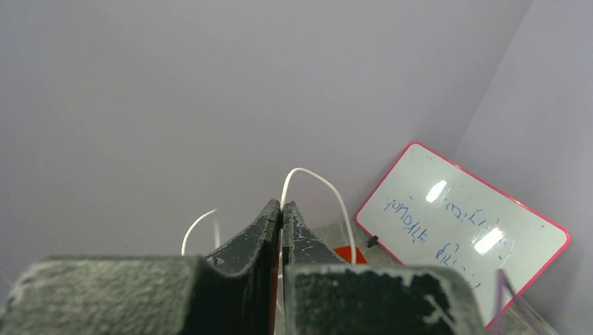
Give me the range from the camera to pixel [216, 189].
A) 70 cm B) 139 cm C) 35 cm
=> A
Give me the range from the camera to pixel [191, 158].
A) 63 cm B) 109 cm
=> A
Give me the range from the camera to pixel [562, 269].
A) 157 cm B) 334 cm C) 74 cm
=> C
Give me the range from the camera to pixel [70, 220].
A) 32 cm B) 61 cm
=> B
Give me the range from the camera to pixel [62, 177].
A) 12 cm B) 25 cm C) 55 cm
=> C
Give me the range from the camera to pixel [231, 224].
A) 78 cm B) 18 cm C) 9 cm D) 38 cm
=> A
